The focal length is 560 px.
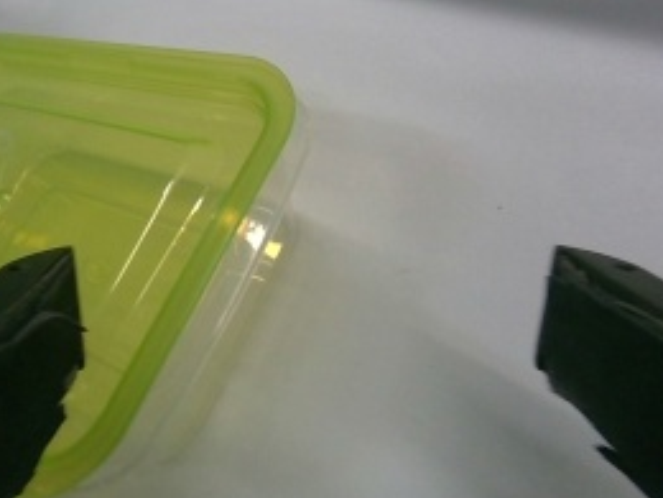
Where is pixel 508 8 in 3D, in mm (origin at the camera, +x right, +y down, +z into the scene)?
(58, -80, 191)

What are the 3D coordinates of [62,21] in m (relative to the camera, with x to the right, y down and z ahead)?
(-0.138, -0.117, 0.267)

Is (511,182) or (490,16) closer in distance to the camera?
(511,182)

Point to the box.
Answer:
(39, 231)

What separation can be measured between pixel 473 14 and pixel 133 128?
0.12 m

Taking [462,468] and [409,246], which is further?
[409,246]

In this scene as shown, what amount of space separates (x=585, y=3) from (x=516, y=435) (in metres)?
0.14

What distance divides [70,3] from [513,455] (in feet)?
0.94

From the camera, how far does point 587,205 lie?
0.15 meters

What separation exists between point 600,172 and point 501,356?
57 millimetres

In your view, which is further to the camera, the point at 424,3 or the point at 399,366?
the point at 424,3

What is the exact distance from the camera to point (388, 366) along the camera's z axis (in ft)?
0.47

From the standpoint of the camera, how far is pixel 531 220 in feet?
0.50

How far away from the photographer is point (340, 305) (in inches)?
6.10

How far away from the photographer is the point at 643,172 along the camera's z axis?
15.3cm

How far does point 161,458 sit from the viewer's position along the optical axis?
146 millimetres

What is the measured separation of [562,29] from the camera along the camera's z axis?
0.18m

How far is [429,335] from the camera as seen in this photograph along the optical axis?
0.476ft
